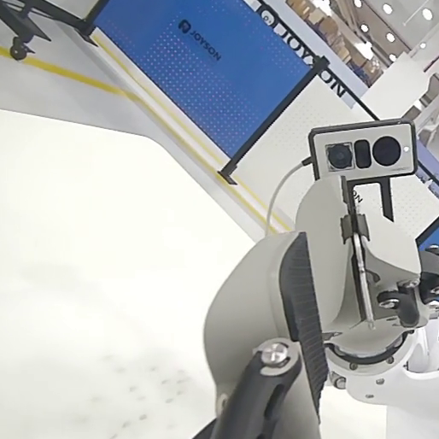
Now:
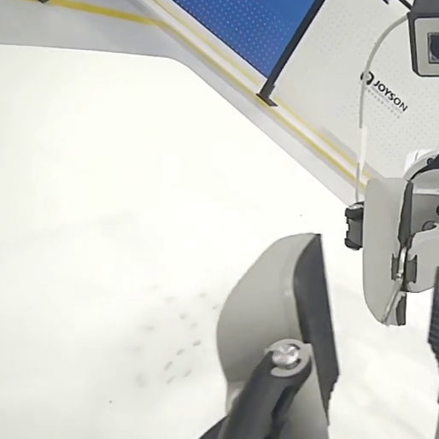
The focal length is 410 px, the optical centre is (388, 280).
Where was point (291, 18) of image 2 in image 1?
[261, 108]
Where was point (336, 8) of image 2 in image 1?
[304, 107]
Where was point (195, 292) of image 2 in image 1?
[146, 365]
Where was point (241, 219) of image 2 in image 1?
[198, 296]
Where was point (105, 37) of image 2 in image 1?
[74, 100]
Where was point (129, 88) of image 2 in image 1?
[105, 162]
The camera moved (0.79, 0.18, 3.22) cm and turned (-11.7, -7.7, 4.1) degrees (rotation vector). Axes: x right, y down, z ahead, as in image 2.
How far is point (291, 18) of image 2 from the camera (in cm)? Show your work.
Same point in image 1: (261, 108)
Lens distortion: too large to triangulate
Estimated depth ≈ 281.1 cm
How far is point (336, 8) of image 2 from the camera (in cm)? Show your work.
Same point in image 1: (304, 107)
Lens distortion: too large to triangulate
Estimated depth ≈ 275.8 cm
